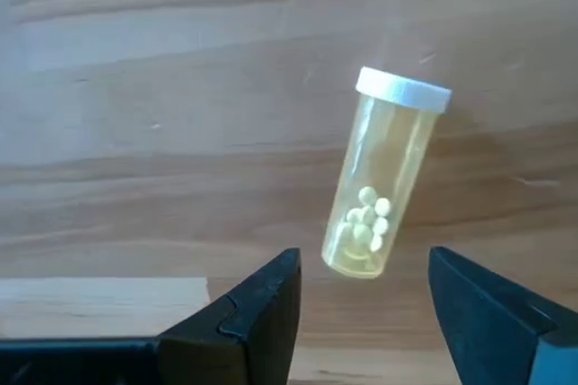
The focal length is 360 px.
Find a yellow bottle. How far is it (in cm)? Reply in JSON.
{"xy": [378, 172], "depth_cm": 11.9}
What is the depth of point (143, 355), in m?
0.034
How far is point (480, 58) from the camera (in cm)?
11.4
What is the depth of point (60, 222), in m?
0.160
